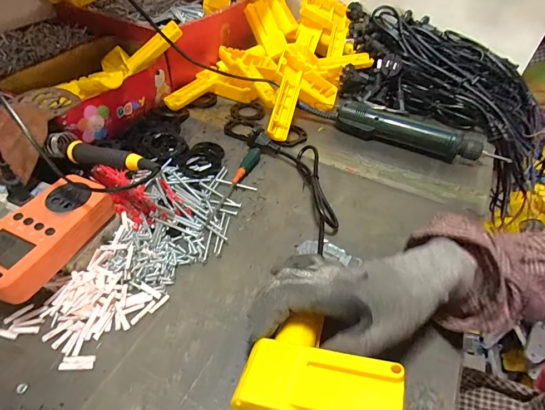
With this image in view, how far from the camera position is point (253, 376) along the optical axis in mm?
239

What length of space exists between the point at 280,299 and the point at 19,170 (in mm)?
336

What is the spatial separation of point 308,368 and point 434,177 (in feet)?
1.145

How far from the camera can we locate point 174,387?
0.284 m

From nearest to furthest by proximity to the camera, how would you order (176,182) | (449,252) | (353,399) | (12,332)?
(353,399)
(449,252)
(12,332)
(176,182)

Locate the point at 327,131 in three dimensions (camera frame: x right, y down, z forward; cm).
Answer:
(8.9, -11.8, 55.1)

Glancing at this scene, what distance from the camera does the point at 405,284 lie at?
258mm

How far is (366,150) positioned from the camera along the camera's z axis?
1.705ft

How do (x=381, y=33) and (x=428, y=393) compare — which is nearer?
(x=428, y=393)

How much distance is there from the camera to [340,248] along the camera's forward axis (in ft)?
1.261

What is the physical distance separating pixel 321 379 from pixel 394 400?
0.047 m

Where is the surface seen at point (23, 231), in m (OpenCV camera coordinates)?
(-0.226, 0.024, 0.309)

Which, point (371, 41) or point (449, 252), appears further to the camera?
point (371, 41)

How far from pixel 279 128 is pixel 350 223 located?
196 millimetres

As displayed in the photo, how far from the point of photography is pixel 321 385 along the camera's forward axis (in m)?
0.226

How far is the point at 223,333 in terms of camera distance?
318mm

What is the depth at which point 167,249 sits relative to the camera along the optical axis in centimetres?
37.4

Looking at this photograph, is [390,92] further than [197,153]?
Yes

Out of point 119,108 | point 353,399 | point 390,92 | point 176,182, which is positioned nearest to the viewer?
point 353,399

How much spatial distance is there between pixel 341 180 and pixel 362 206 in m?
0.053

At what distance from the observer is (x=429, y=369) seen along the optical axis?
298 mm

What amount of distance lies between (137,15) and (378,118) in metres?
0.463

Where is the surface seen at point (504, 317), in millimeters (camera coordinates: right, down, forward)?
(189, 92, 277)
